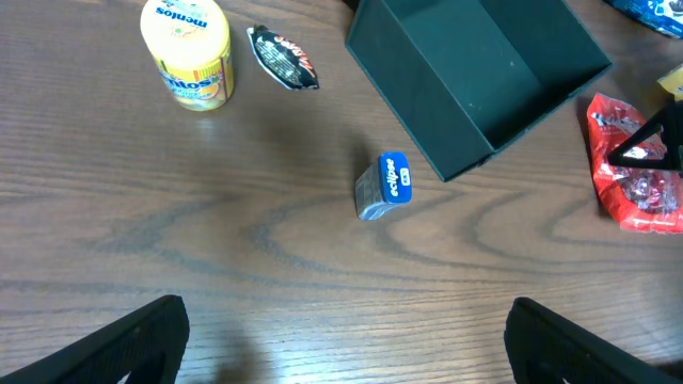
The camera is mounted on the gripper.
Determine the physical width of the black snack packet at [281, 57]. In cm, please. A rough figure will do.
Approximately 4 cm

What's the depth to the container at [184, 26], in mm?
Approximately 228 mm

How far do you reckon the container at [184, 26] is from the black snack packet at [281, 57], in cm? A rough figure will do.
Approximately 11 cm

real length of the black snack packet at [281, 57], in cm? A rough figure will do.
Approximately 8 cm

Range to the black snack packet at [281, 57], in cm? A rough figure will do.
Approximately 33 cm

